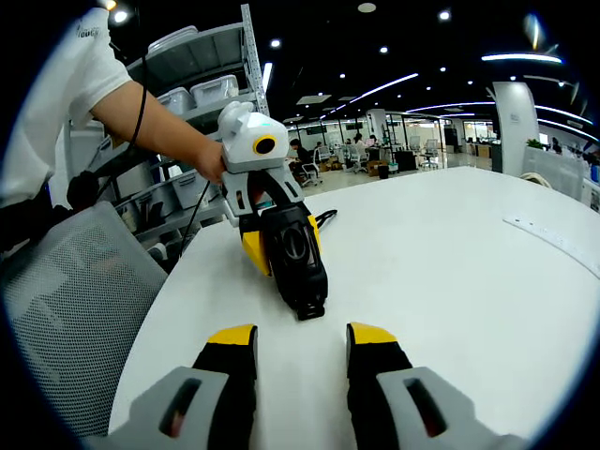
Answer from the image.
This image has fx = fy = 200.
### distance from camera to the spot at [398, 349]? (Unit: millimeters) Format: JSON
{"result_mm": 71}

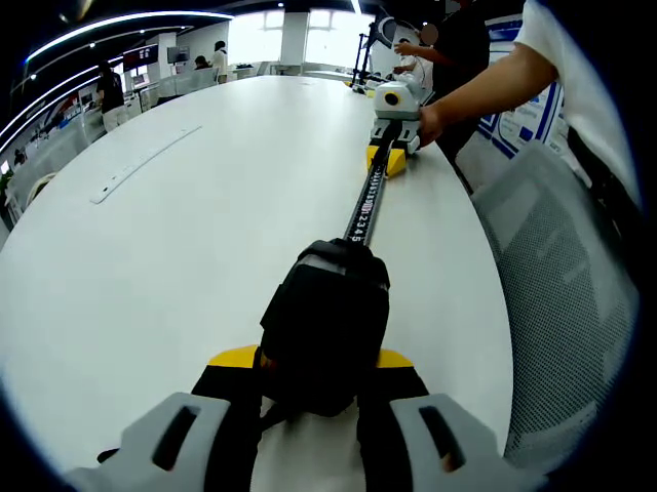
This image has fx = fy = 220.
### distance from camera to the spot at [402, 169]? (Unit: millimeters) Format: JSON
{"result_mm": 329}

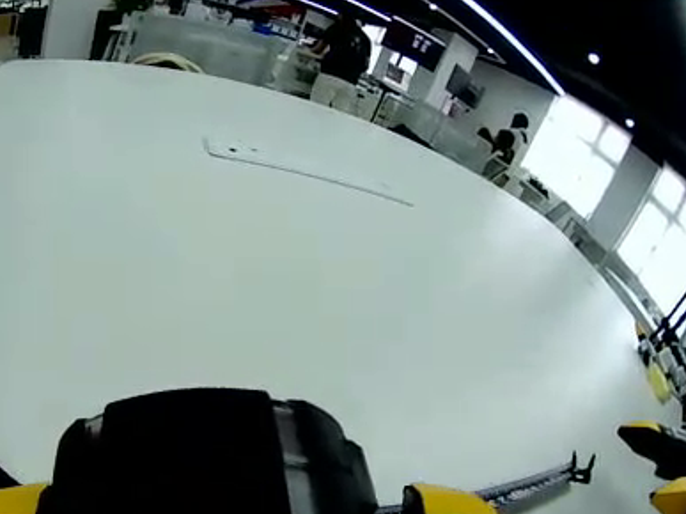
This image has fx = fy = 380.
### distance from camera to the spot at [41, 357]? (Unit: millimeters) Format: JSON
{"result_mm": 123}

